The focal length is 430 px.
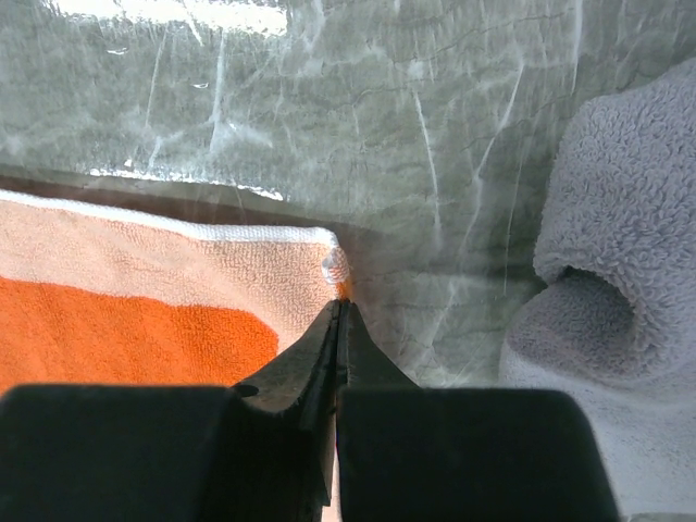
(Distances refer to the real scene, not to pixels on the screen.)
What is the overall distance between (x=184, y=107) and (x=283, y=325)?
9.4cm

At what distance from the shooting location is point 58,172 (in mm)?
169

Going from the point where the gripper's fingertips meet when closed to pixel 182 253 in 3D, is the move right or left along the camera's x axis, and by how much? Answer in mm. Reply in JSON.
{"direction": "left", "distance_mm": 65}

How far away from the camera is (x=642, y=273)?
0.285 ft

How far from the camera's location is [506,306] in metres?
0.170

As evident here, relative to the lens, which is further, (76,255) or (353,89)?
(76,255)

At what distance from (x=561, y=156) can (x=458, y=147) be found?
0.035 meters

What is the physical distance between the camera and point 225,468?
3.5 cm

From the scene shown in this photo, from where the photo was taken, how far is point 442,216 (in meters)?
0.156

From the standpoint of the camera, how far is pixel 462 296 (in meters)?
0.171

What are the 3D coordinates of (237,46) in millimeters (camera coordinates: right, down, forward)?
(-38, -69, 137)

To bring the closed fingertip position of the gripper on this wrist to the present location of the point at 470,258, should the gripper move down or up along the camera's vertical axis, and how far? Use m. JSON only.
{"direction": "up", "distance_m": 0.019}

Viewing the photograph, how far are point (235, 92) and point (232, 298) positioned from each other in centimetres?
8.3

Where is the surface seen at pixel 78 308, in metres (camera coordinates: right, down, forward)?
(-0.129, 0.023, 0.196)

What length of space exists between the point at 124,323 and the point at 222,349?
4.7 centimetres

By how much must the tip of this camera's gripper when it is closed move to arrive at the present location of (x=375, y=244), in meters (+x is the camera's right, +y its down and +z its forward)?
(0.013, -0.024, 0.016)

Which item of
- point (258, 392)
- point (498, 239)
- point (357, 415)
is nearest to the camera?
point (357, 415)

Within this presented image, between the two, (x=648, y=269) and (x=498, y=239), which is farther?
(x=498, y=239)

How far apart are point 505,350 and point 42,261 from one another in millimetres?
196

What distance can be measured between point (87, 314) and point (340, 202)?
0.440 feet

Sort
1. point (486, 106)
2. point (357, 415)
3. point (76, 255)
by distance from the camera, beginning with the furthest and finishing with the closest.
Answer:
1. point (76, 255)
2. point (486, 106)
3. point (357, 415)

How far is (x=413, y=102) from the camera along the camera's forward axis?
0.454 feet

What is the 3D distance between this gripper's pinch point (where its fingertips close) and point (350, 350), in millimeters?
52

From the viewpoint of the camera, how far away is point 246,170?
6.20 inches

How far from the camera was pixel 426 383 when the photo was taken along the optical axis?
0.640 ft

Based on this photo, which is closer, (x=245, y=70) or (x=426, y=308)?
(x=245, y=70)

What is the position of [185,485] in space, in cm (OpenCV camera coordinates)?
(-1.2, 1.6, 3.0)
